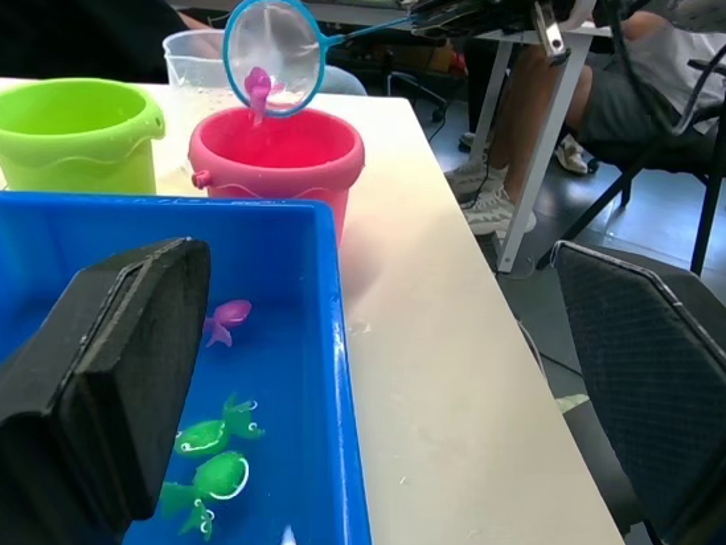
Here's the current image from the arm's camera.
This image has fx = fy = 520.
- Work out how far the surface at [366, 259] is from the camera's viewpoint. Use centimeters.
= 39.5
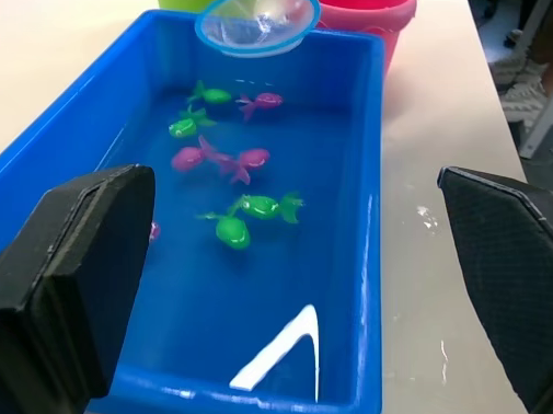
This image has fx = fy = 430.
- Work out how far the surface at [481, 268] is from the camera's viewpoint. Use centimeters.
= 8.3
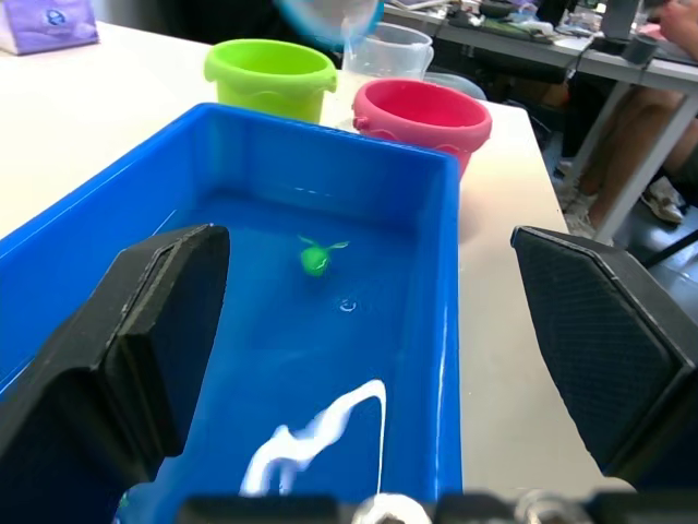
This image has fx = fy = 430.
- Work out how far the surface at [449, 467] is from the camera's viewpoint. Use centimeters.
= 13.4
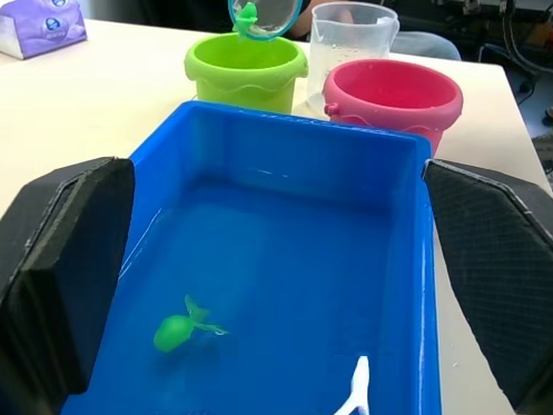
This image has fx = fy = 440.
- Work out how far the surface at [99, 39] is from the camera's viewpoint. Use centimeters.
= 71.1
